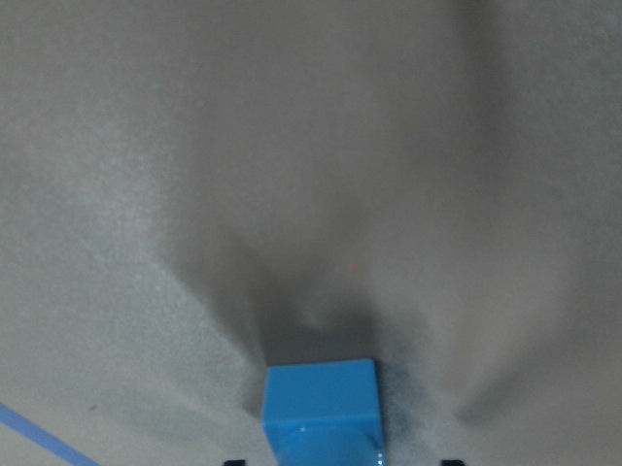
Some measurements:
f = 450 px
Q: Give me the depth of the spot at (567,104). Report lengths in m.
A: 0.088 metres
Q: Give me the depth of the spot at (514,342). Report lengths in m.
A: 0.133 metres
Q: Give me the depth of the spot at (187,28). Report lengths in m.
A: 0.080 metres
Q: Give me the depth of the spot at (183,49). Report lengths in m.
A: 0.083 metres
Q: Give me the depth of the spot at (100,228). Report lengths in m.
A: 0.108 metres
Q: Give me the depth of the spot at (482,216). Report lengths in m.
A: 0.105 metres
